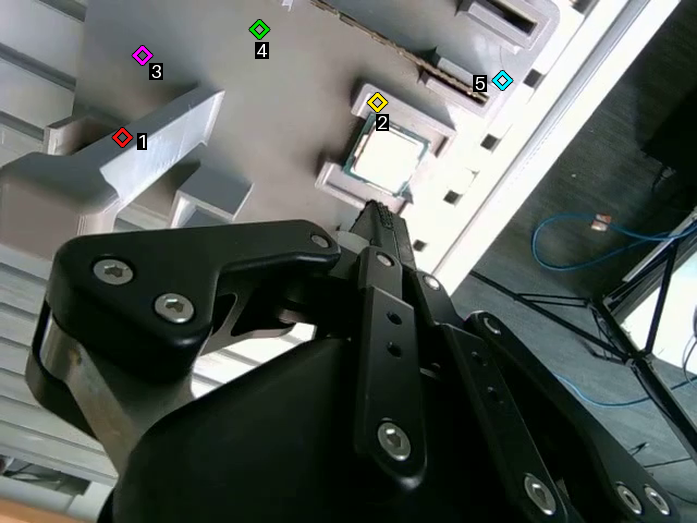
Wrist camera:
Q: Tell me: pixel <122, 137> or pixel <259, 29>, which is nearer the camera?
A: pixel <122, 137>
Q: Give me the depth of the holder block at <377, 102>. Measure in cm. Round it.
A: 23 centimetres
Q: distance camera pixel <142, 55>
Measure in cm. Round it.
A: 23 centimetres
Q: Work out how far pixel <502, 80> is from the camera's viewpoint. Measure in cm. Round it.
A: 23 centimetres
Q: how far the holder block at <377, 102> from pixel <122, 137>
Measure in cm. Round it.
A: 13 centimetres
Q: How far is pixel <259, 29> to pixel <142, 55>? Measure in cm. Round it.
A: 7 centimetres
